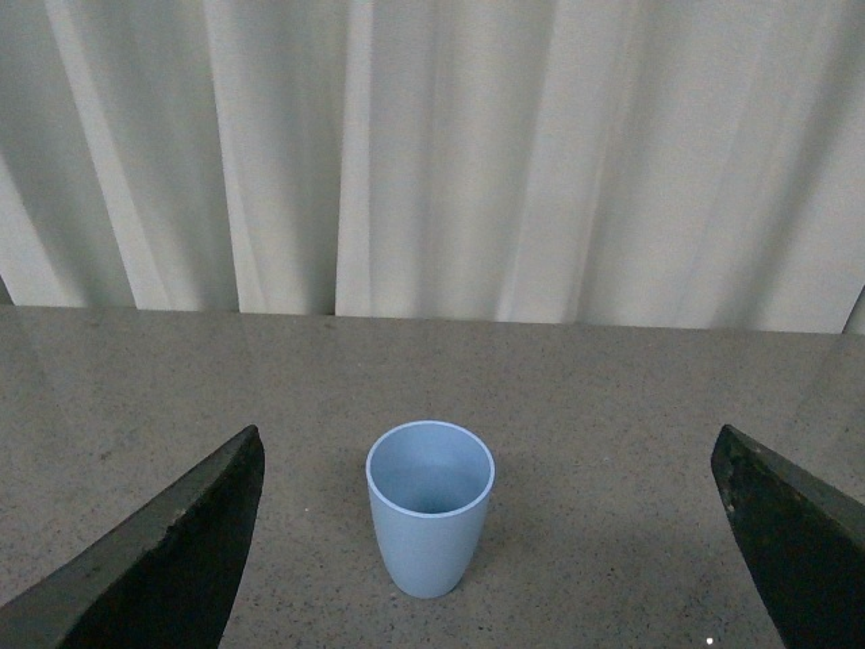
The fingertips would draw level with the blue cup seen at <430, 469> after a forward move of 19.9 centimetres.
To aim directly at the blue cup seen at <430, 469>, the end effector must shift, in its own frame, down.
